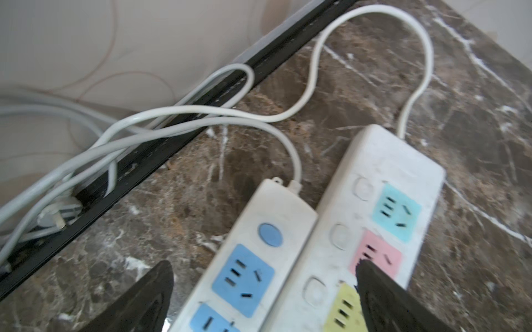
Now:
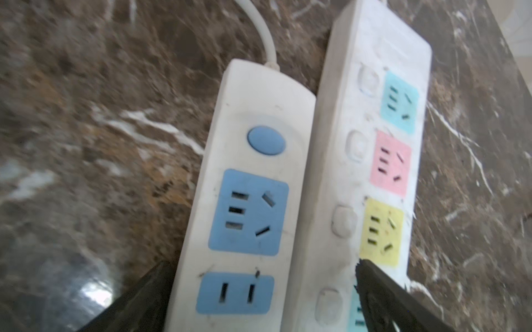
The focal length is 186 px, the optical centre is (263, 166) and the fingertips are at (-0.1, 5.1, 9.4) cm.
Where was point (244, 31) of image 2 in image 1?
[285, 172]
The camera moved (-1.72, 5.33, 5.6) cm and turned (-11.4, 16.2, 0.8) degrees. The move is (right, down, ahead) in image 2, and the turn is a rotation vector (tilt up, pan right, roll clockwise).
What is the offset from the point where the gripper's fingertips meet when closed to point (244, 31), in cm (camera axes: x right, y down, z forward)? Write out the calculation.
Match in image 1: (285, 172)
Lens distortion: small
With the camera's turn undone = (285, 172) rotated by (11.4, -16.2, -0.8) degrees = (232, 134)
Shift in y = 134 - 31 = 103 px
Pixels from centre = 134 - 166 = -32 px
Depth = (focal length × move down - pixels from centre × move ahead) / shift = (186 × 5.33 - (-32) × 5.6) / 103 = (991.38 - (-179.2)) / 103 = 1170.58 / 103 = 11.4 cm
Right of the camera ≈ -1.2 cm
Down from the camera ≈ -7.7 cm
From the fingertips = (right, down, depth) - fingertips = (-1.2, -7.7, 11.4) - (-0.1, 5.1, 9.4) = (-1.1, -12.8, 2.0) cm
Is that point where the fingertips would close? no
